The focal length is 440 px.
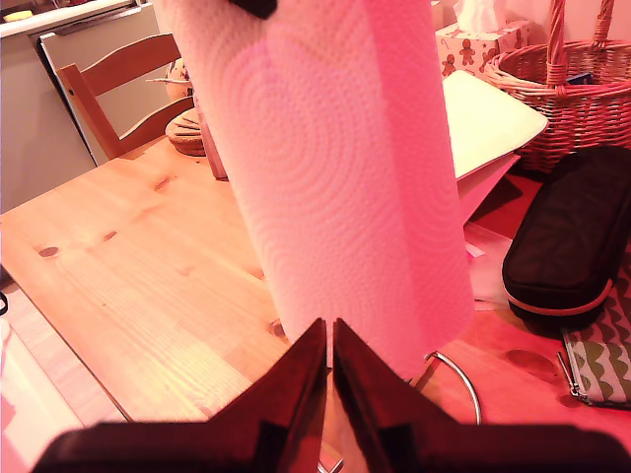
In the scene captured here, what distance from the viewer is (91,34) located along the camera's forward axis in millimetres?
1618

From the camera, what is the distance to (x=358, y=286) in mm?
200

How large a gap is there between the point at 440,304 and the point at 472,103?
1.312 feet

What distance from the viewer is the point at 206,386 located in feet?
1.288

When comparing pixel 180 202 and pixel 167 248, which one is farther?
pixel 180 202

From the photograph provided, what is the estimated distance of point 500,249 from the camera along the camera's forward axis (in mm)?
463

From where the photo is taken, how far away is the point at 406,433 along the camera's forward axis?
0.191 ft

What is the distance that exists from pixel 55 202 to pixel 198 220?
0.968ft

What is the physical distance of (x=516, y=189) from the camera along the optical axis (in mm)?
543

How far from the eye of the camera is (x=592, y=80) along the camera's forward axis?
23.38 inches

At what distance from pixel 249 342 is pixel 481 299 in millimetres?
222

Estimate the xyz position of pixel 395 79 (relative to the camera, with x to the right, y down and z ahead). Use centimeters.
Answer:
(2.6, -5.7, 16.1)

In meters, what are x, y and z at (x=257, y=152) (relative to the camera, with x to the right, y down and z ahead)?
(-0.026, -0.035, 0.178)

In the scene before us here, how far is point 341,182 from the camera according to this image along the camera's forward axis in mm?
177

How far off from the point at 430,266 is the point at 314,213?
0.196ft

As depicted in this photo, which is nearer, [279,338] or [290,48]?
[290,48]

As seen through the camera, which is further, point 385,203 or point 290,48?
point 385,203

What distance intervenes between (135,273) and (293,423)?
0.516 meters

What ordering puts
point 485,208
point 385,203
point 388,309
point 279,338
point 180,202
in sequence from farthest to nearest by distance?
1. point 180,202
2. point 485,208
3. point 279,338
4. point 388,309
5. point 385,203

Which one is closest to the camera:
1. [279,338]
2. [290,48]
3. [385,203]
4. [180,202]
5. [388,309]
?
[290,48]

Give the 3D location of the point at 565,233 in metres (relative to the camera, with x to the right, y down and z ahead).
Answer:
(0.210, -0.005, 0.388)

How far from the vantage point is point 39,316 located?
508mm

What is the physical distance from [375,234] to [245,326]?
28.7 cm
